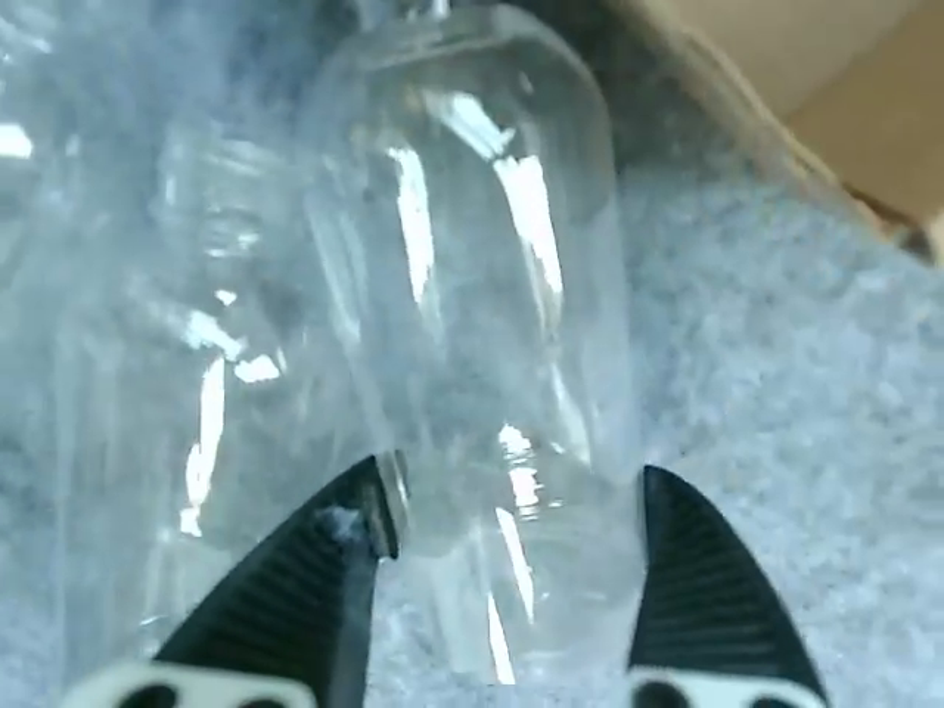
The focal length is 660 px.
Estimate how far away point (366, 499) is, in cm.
11.1
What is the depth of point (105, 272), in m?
0.119
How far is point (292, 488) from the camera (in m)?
0.137
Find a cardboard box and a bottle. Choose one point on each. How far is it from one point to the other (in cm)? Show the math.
Cardboard box: at (828, 87), depth ≈ 10.1 cm
Bottle: at (460, 195), depth ≈ 11.1 cm
Offset in the image plane ≈ 5.7 cm
Depth offset = 11.1 − 10.1 = 1.0 cm
Distance = √(offset in the image plane² + depth offset²) = √(5.7² + 1.0²) = 5.8 cm
